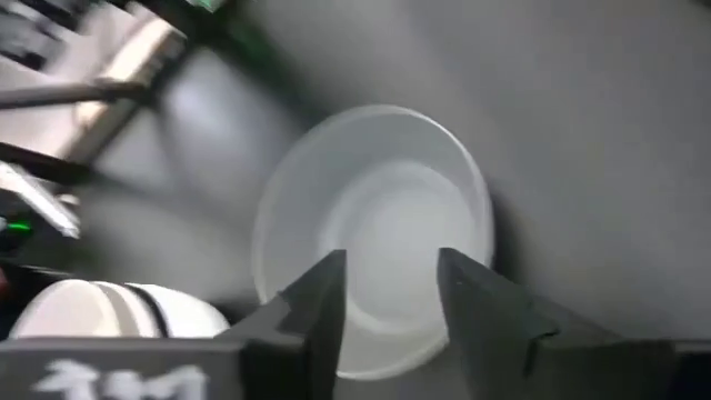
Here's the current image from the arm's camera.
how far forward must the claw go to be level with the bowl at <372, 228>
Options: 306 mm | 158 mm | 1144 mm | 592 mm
158 mm
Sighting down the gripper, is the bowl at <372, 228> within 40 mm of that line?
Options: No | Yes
No
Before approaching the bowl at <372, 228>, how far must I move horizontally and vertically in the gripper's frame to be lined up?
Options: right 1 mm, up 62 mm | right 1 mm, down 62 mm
right 1 mm, down 62 mm
